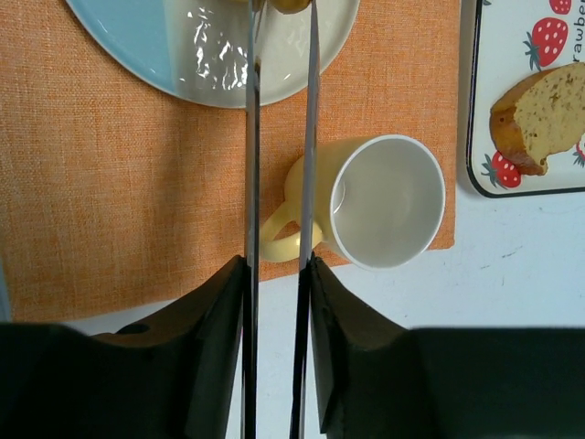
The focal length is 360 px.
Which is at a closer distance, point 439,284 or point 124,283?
point 124,283

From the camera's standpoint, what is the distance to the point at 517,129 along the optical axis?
0.344 meters

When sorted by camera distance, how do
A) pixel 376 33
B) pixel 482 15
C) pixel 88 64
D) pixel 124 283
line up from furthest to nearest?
pixel 482 15 → pixel 376 33 → pixel 124 283 → pixel 88 64

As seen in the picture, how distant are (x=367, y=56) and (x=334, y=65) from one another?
32 mm

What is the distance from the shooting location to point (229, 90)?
251 millimetres

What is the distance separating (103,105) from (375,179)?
0.185m

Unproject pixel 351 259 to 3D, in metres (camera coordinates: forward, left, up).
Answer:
(0.204, -0.033, -0.019)

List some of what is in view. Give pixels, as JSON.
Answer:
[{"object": "roll", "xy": [285, 4]}]

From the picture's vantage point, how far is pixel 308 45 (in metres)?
0.266

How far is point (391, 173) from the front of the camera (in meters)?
0.233

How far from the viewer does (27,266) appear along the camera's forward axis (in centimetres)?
22.6

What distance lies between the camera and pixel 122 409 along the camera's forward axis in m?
0.051

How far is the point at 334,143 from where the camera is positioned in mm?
239

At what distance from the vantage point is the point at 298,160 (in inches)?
10.94

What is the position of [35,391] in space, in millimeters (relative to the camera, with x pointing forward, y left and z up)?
(34, 25, -16)

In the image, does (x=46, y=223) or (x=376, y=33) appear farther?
(x=376, y=33)

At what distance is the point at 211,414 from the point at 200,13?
24.2 centimetres

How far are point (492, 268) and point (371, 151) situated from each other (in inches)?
10.72
